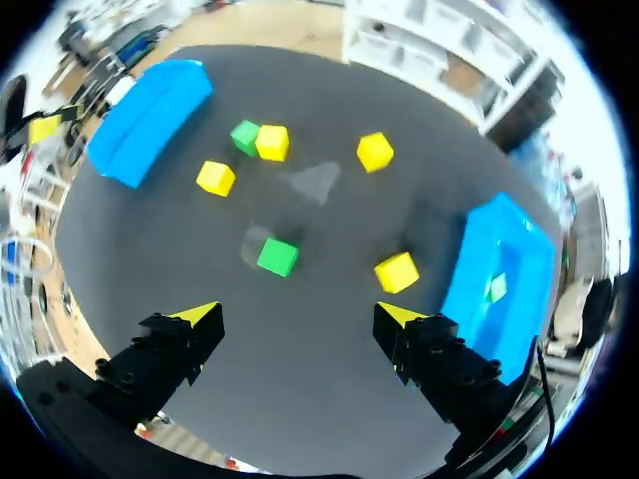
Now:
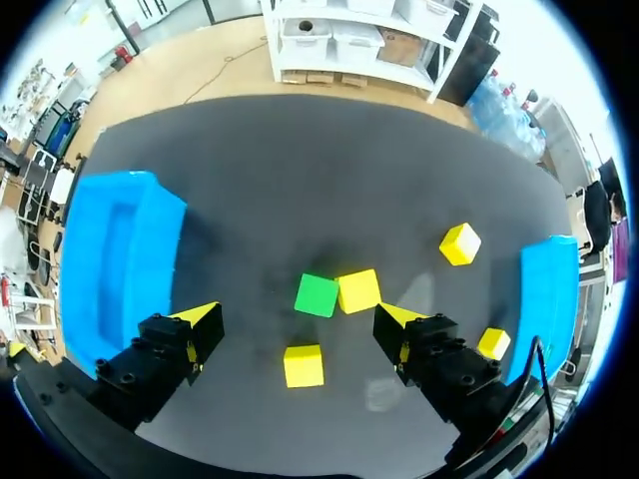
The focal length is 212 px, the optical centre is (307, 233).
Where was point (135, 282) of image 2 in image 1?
[165, 106]
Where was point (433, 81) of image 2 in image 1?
[485, 117]
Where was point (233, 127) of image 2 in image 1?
[262, 63]
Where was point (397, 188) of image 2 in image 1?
[340, 110]
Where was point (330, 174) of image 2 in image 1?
[300, 93]
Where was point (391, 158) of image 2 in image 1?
[347, 96]
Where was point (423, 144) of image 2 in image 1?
[382, 97]
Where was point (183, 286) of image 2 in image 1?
[187, 128]
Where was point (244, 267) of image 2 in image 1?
[224, 124]
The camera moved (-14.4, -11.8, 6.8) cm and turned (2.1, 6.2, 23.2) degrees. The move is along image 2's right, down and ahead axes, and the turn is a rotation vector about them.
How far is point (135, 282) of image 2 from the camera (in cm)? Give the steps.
In image 1: (165, 106)
Lens distortion: too large to triangulate
Depth ≈ 12.5 cm
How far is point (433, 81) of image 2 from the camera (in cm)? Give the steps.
In image 1: (485, 117)
Lens distortion: too large to triangulate
Depth ≈ 97.4 cm
